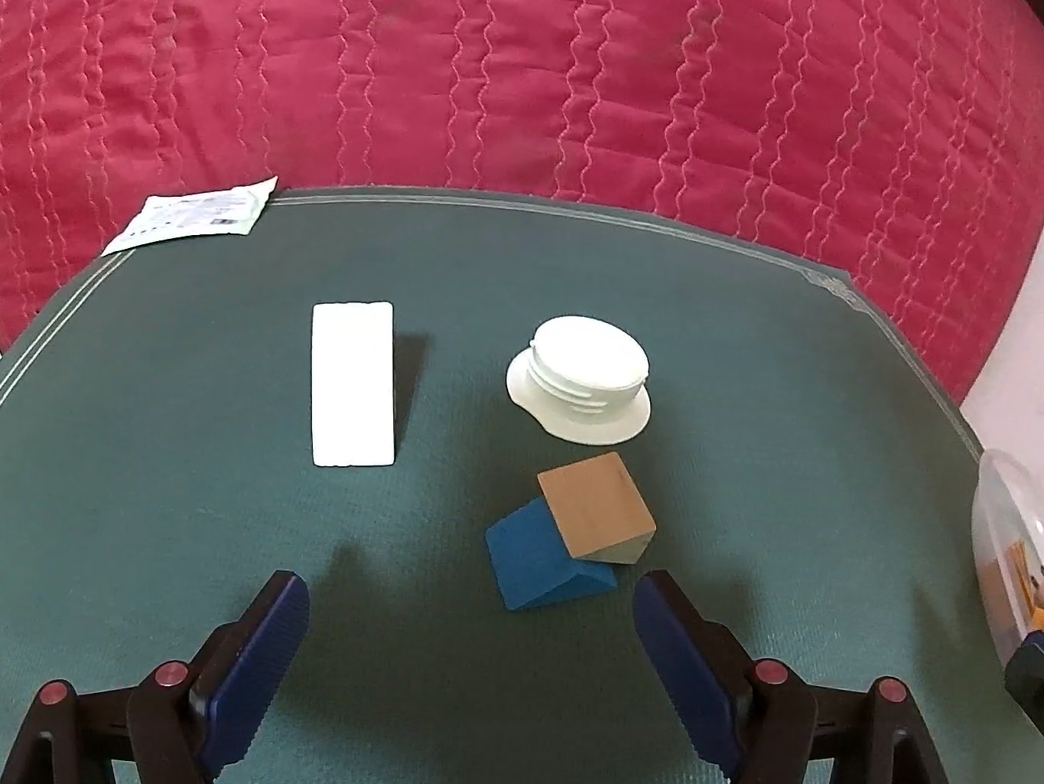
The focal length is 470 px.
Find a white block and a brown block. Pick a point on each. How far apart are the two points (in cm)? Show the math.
White block: pixel (352, 385), depth ≈ 16.2 cm
Brown block: pixel (596, 513), depth ≈ 13.6 cm
Offset in the image plane ≈ 8.9 cm
Depth offset = 16.2 - 13.6 = 2.6 cm
Total distance = sqrt(offset in the image plane^2 + depth offset^2) = sqrt(8.9^2 + 2.6^2) = 9.3 cm
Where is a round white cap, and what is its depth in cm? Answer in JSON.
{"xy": [581, 377], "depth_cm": 18.1}
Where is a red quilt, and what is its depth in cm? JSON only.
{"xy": [473, 62], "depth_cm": 30.8}
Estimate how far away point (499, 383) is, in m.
0.210
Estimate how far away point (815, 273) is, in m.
0.389
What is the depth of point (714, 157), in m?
0.354
